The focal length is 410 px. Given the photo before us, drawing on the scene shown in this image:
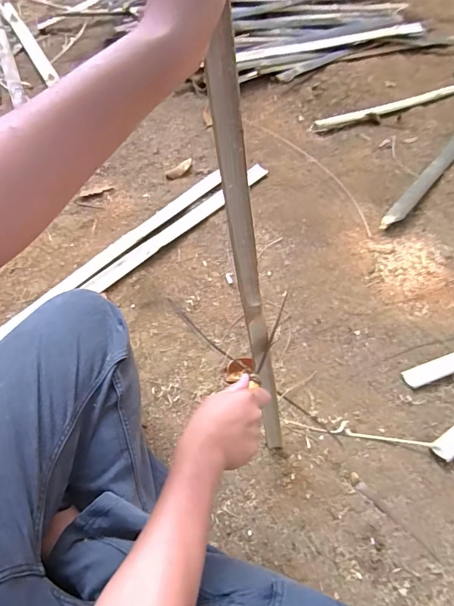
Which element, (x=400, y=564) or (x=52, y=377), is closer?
(x=52, y=377)

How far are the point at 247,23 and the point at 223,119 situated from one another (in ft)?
4.516

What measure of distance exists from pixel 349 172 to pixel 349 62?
0.566m

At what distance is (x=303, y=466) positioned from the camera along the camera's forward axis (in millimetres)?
710

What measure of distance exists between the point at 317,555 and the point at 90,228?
33.63 inches

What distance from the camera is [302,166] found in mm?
1245

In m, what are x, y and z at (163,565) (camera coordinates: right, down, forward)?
(-0.054, 0.226, 0.316)

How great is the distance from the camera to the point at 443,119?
58.42 inches

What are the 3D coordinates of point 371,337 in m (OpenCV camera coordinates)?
(0.279, 0.084, 0.899)

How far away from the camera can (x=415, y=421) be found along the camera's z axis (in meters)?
0.788

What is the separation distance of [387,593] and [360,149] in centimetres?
113.1

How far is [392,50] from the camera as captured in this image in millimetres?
1746

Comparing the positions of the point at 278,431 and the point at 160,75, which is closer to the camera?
the point at 160,75

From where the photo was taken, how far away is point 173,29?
0.305m

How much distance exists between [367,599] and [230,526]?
0.726 feet

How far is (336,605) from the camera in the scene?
402 mm

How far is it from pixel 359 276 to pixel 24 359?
2.497 feet

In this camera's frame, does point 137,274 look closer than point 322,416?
No

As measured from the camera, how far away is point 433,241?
111.9 cm

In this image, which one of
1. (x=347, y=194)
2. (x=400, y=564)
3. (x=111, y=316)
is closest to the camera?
(x=111, y=316)

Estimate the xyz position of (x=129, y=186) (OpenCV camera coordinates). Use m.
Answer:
(-0.276, -0.298, 1.129)

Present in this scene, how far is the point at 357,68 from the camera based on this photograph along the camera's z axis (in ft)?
5.224

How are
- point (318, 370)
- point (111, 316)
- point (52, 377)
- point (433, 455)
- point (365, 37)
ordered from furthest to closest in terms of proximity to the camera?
point (365, 37), point (318, 370), point (433, 455), point (111, 316), point (52, 377)
